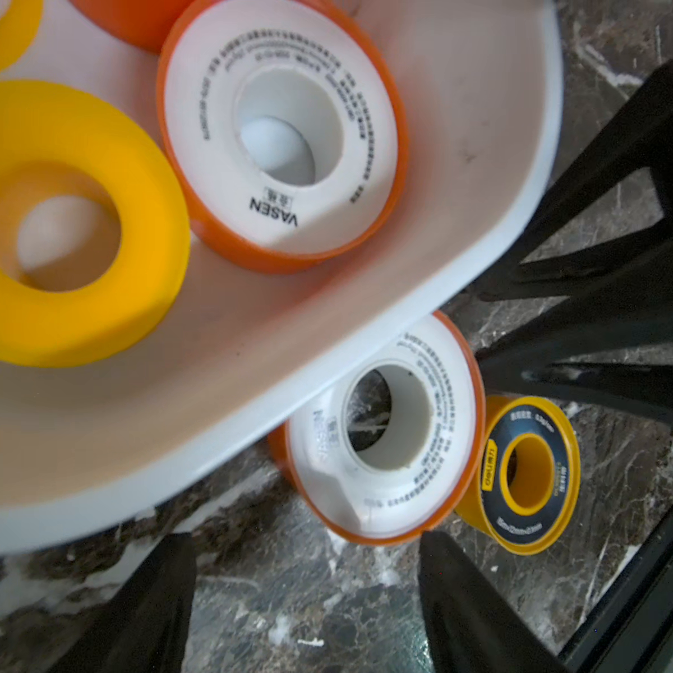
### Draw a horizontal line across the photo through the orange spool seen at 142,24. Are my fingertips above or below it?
Below

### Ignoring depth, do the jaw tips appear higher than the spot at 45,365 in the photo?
No

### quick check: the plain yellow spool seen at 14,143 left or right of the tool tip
Left

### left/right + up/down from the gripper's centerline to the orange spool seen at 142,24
Left by 4.4 cm; up by 11.3 cm

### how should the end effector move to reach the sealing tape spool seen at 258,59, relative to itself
Left by 1.2 cm; up by 10.4 cm; forward by 6.1 cm

